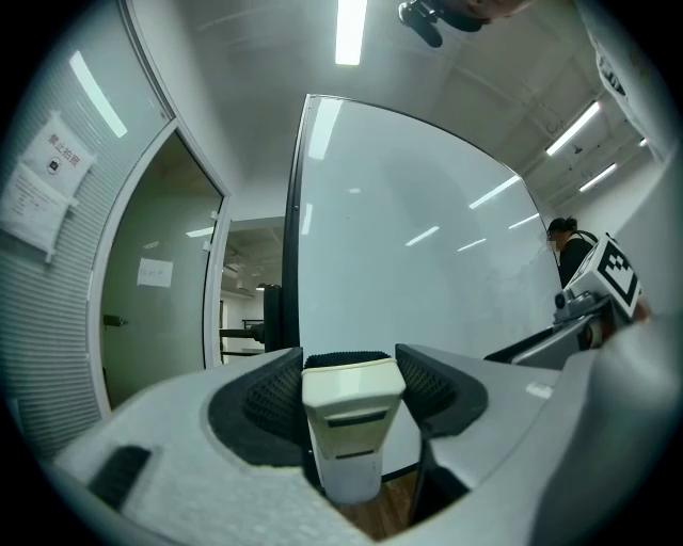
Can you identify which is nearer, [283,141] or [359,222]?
[359,222]

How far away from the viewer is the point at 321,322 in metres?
0.19

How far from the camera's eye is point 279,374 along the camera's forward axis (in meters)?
0.06

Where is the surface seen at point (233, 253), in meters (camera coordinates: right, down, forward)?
(-2.667, -0.450, 3.394)

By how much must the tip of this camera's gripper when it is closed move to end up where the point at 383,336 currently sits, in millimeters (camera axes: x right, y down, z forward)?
(43, 31, 89)

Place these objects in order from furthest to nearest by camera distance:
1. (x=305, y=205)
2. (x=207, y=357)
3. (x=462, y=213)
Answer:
(x=207, y=357) → (x=462, y=213) → (x=305, y=205)

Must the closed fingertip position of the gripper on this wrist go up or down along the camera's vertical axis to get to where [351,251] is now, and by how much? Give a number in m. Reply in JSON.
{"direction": "up", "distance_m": 0.082}

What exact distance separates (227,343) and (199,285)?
2.90 m

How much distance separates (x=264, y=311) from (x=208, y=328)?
1506mm

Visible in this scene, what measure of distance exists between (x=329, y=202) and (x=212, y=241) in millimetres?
1631

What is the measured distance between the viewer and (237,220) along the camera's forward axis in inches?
58.58

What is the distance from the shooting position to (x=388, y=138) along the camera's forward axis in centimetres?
31.5

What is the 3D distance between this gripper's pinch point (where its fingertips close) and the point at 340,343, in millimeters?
85

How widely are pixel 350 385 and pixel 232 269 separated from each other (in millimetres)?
4494

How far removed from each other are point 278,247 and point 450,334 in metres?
3.67

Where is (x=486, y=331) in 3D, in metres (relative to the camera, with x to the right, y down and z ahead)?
(0.265, 0.111, 0.235)

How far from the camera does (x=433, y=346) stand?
0.21 m

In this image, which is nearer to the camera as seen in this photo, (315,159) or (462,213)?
(315,159)

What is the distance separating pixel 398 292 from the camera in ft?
0.72

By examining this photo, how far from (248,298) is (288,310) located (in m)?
4.56

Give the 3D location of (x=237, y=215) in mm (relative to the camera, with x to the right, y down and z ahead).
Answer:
(-1154, -605, 1496)

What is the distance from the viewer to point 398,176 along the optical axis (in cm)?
28.0

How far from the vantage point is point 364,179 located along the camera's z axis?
0.26 m

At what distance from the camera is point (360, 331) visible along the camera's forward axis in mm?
195

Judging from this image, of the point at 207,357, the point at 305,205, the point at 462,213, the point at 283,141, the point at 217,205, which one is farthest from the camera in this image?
the point at 283,141

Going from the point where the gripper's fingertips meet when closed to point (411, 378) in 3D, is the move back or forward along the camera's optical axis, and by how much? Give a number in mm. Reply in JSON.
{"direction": "back", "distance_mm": 40}

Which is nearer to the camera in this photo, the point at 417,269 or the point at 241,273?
the point at 417,269
